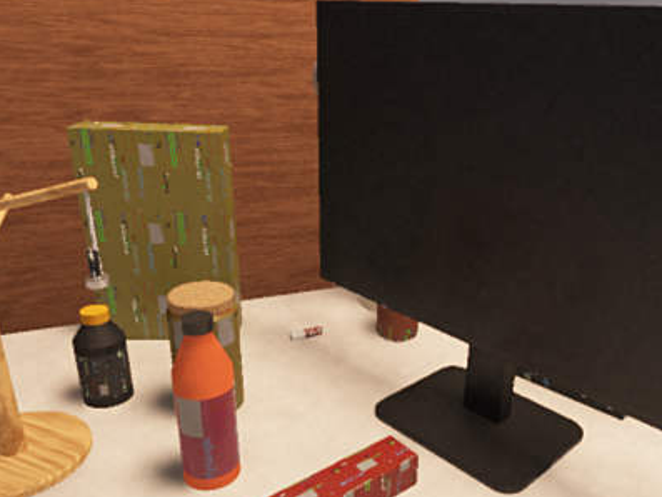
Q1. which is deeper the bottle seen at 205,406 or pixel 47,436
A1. pixel 47,436

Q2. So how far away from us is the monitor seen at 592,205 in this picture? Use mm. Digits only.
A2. 555

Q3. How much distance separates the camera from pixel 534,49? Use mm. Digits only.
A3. 571

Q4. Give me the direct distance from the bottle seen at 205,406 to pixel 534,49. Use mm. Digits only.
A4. 459

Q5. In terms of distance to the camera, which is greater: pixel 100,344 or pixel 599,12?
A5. pixel 100,344

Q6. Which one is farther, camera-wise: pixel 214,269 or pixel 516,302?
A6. pixel 214,269

